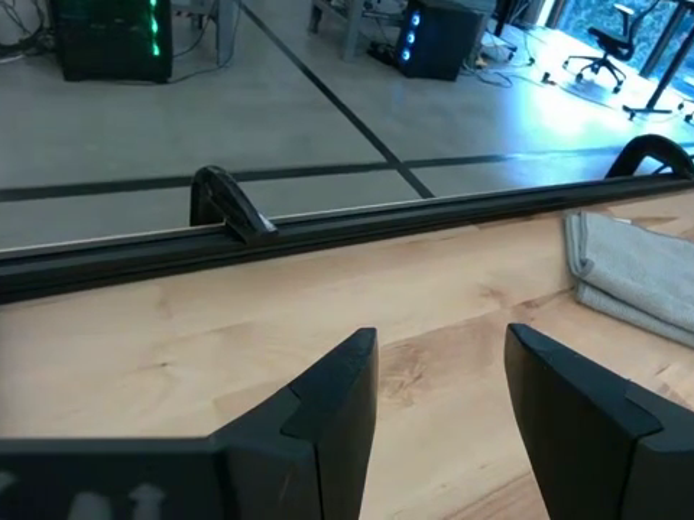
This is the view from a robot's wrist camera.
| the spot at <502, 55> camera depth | 404.3 cm |
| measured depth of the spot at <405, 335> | 29.8 cm |
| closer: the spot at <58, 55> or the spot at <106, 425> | the spot at <106, 425> |
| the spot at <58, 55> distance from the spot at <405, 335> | 248.3 cm |
